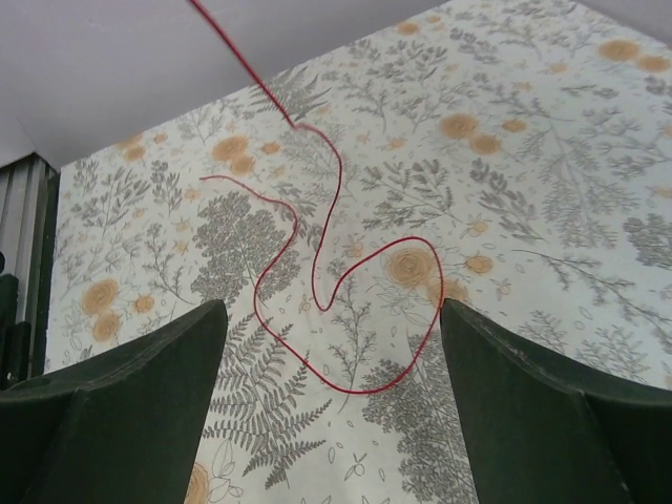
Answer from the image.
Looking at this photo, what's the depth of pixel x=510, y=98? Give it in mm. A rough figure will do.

442

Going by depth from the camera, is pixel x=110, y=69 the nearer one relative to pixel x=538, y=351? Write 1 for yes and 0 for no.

0

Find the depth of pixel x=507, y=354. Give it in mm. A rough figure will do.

94

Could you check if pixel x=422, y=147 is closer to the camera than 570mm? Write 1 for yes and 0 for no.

1

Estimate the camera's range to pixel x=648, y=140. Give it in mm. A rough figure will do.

371

